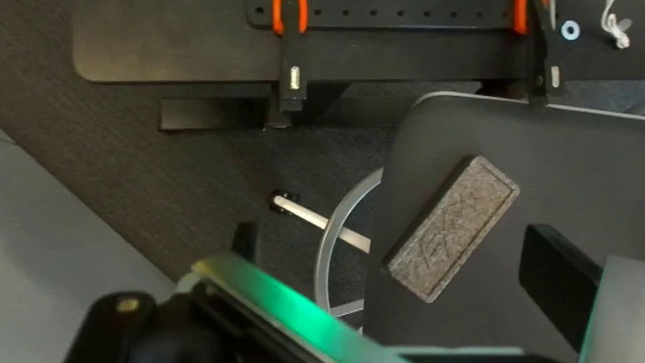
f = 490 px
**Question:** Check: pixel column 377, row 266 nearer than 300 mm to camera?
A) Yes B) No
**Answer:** B

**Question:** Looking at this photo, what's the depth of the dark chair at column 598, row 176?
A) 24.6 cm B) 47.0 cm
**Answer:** B

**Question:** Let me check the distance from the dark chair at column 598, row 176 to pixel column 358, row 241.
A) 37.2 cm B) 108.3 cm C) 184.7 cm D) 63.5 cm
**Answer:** D

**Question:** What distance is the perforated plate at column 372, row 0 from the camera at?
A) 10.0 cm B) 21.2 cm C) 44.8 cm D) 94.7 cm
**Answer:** C

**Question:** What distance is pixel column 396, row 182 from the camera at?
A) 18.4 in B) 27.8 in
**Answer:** A

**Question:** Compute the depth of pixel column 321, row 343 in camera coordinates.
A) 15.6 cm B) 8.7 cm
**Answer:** B

